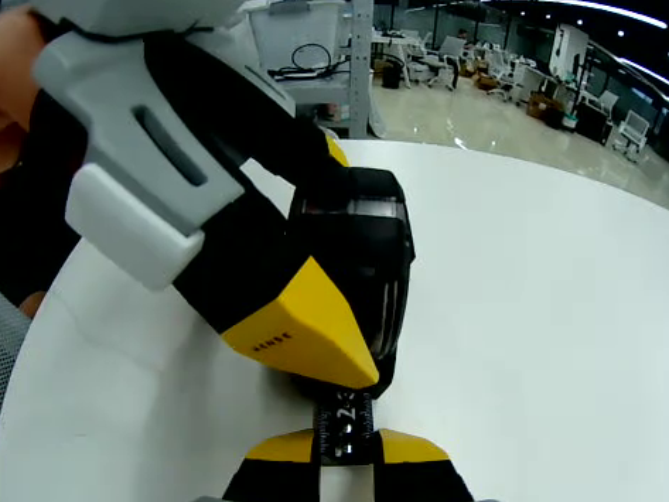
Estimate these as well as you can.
In this image, the depth of the spot at pixel (x=543, y=120) is roughly 314.1 centimeters.
The spot at pixel (x=559, y=403) is at a depth of 11.6 centimeters.
The 3D distance between the spot at pixel (x=429, y=86) and the spot at pixel (x=280, y=405) comes to 463.7 centimeters.
The camera is separated from the spot at pixel (x=280, y=405) by 12.9 centimeters.
The camera is separated from the spot at pixel (x=294, y=316) by 6.6 centimeters.
In this image, the depth of the spot at pixel (x=429, y=86) is roughly 377.6 centimeters.
From the lens, the spot at pixel (x=321, y=297) is about 7.5 centimeters away.
Seen from the camera, the spot at pixel (x=374, y=119) lies at a depth of 252.1 centimeters.
